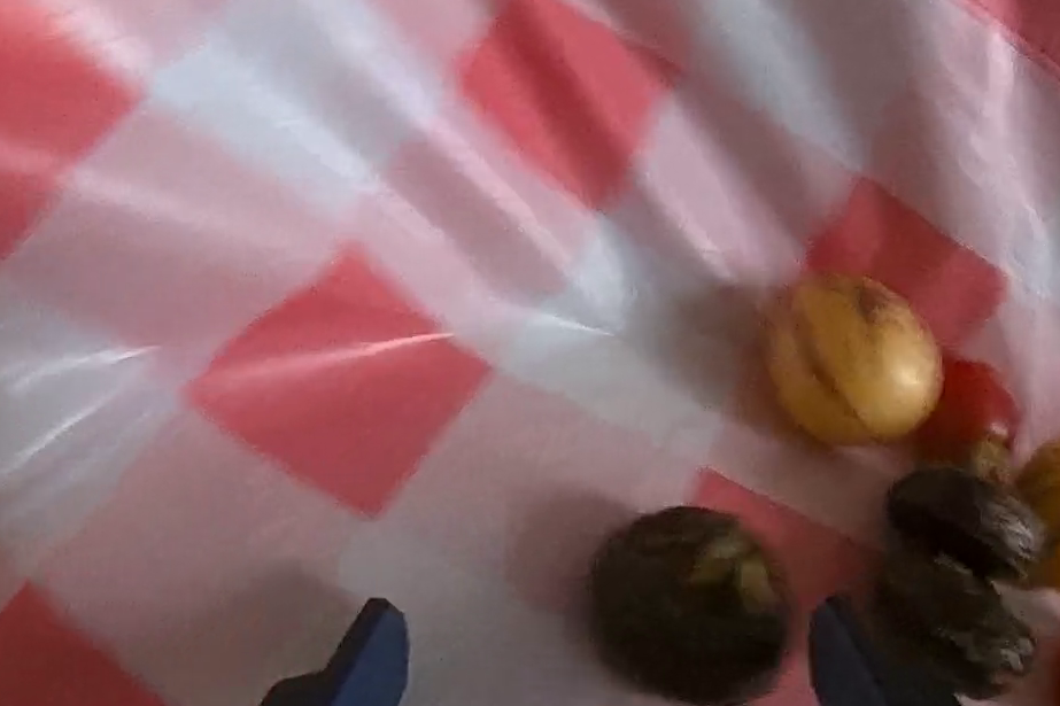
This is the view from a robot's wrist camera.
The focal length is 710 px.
The dark round fruit near x=943, y=617 is at a depth of 131 mm.
Measured across, the dark brown fruit near x=687, y=600 comes to 39 mm.
The pink-and-white checked cloth near x=267, y=155 appears at a camera distance of 130 mm.
